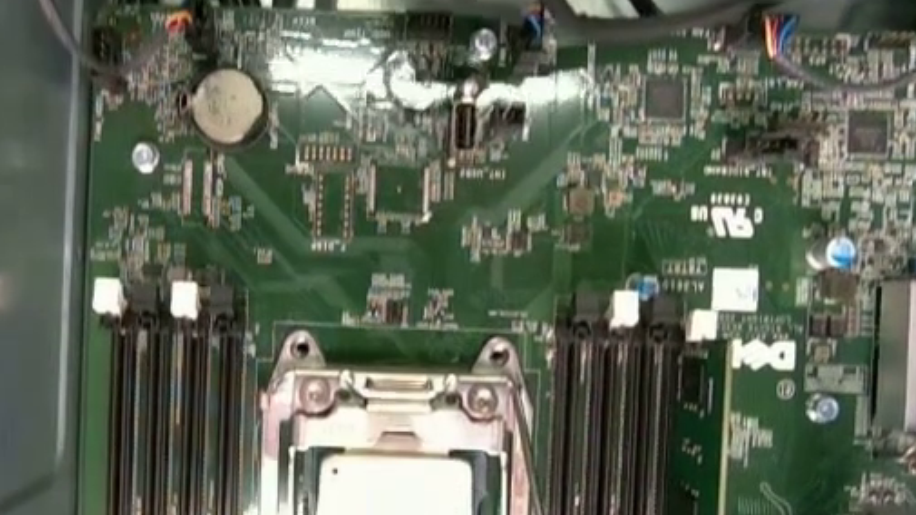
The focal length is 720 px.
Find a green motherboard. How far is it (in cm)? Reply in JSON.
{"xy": [352, 196], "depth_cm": 20.6}
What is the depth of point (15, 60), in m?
0.169
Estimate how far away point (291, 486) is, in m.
0.204
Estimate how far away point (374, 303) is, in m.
0.207
